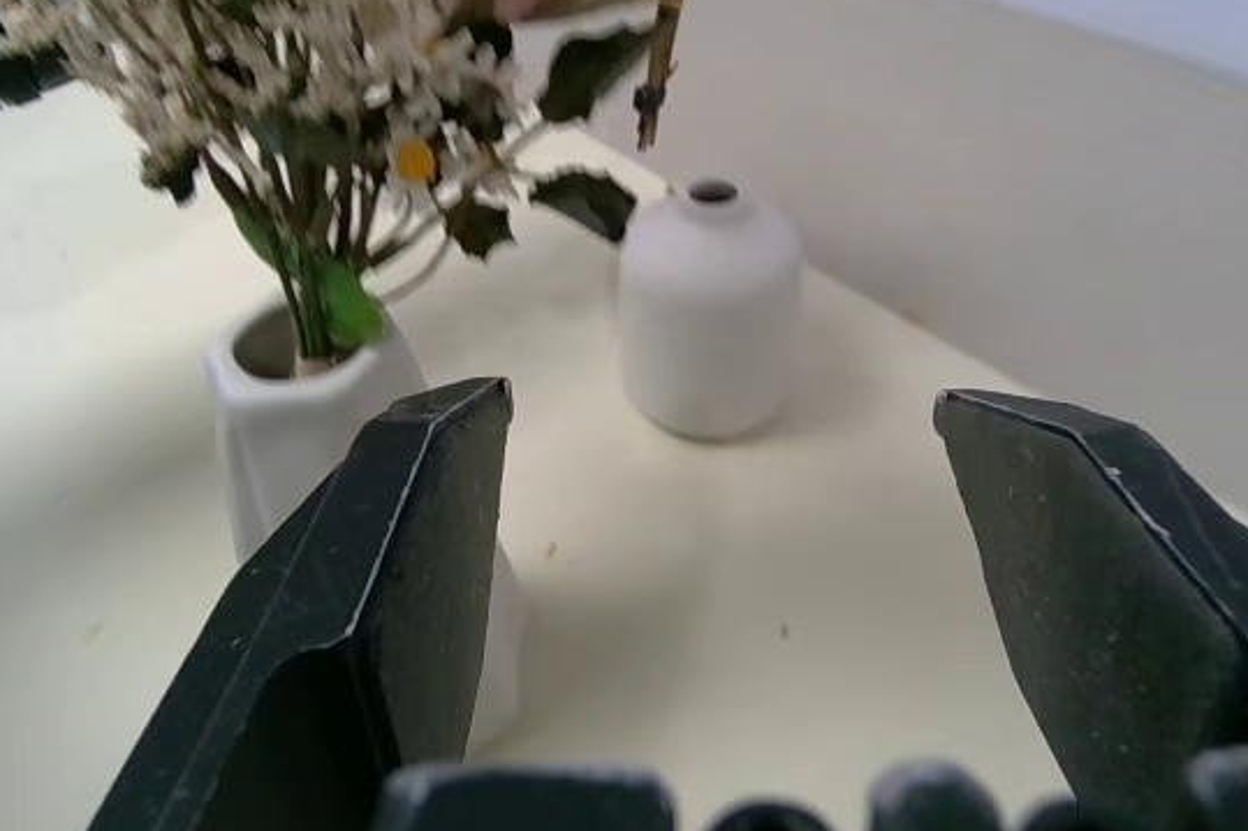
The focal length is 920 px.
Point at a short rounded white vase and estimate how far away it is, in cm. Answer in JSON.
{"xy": [709, 260], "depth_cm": 32.8}
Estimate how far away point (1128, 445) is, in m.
0.07
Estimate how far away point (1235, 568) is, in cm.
6.3
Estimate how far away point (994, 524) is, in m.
0.09
